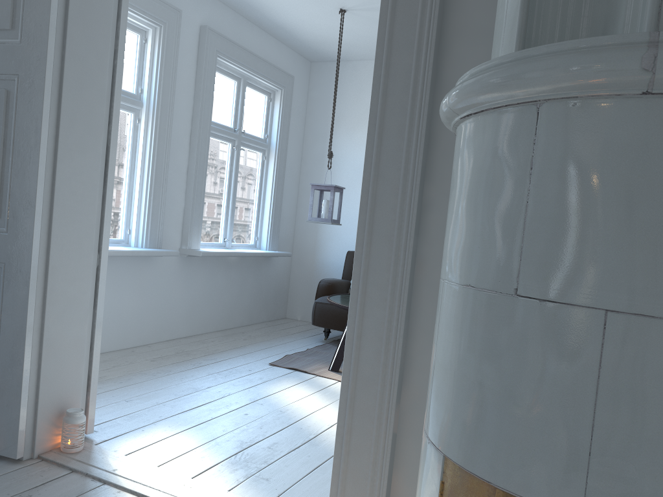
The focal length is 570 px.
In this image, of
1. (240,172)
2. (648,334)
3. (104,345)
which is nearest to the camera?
(648,334)

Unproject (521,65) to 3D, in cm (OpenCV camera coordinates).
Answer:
(30, -30, 90)

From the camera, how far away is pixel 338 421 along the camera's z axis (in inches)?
65.8

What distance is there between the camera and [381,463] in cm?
161

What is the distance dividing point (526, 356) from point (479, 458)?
0.67ft

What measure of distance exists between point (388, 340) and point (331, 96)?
16.2 ft

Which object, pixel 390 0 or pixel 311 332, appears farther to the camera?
pixel 311 332

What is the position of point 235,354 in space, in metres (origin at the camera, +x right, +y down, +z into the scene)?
(-0.73, 0.73, 4.38)

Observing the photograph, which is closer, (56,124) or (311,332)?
(56,124)

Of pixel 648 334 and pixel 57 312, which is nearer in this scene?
pixel 648 334

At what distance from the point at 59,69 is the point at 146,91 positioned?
2.02m

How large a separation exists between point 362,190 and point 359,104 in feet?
15.1

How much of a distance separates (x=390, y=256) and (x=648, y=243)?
2.73 ft

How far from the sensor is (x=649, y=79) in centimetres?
79

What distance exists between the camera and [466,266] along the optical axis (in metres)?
1.04

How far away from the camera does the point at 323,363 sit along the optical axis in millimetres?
4358

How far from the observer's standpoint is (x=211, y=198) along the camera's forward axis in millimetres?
5073

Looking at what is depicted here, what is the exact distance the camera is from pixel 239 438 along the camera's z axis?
8.89 ft

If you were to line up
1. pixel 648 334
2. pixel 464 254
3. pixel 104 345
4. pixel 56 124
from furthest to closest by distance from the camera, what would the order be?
pixel 104 345 → pixel 56 124 → pixel 464 254 → pixel 648 334

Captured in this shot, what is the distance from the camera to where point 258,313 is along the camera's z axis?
584cm

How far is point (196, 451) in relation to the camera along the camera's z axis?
2.52 m

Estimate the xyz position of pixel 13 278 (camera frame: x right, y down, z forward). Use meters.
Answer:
(-1.21, 0.07, 2.20)

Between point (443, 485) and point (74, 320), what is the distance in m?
1.84
